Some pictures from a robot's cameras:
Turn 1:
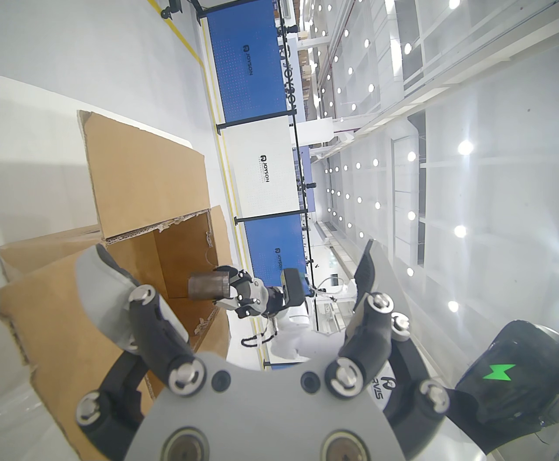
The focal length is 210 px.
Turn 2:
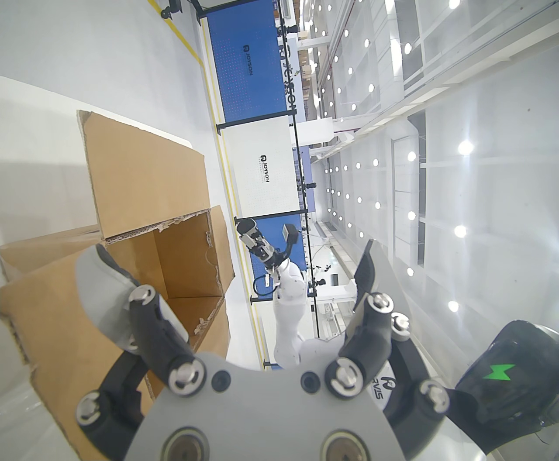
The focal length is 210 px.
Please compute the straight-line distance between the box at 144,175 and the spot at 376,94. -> Roughly 6.43 metres.
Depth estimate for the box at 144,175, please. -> Roughly 0.25 metres.
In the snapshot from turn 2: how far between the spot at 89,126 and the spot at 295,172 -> Roughly 3.03 metres.
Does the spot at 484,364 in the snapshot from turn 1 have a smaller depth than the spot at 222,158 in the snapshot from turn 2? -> Yes.
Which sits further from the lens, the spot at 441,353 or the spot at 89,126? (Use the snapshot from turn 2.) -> The spot at 441,353.
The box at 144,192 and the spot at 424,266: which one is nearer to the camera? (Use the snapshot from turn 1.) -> The box at 144,192.
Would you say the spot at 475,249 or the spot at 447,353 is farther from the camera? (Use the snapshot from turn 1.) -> The spot at 447,353.
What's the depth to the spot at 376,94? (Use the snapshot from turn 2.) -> Roughly 4.95 metres.
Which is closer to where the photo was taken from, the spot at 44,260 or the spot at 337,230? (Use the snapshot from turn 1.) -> The spot at 44,260.
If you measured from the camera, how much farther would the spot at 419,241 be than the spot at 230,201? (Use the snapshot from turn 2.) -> Roughly 1.65 metres.
